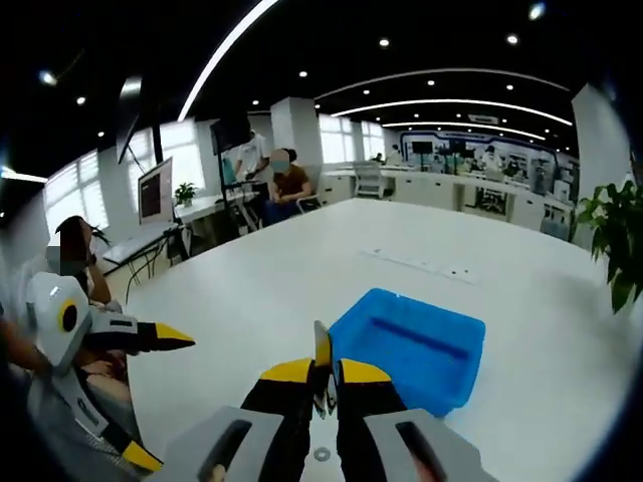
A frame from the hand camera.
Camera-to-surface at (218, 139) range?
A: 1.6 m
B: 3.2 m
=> A
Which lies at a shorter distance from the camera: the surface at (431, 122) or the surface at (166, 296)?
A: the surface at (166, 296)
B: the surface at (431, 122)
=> A
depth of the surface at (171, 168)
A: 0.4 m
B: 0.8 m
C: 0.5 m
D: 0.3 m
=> C
